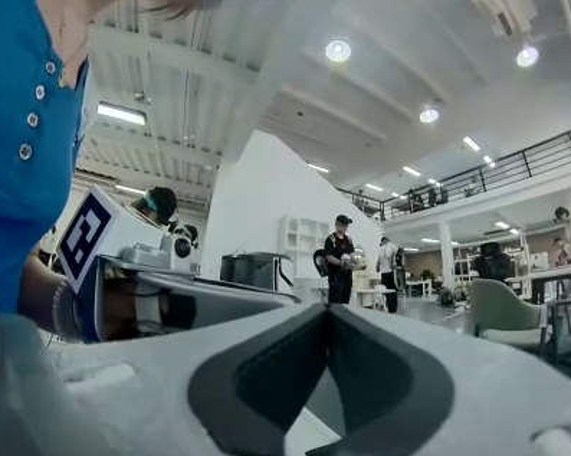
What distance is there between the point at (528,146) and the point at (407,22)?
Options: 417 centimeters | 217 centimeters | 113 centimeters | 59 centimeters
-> 417 centimeters
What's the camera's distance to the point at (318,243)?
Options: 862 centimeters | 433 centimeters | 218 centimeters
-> 433 centimeters
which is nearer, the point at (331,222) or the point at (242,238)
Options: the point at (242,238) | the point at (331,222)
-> the point at (242,238)
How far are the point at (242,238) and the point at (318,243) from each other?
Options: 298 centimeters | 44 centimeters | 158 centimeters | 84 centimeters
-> 158 centimeters
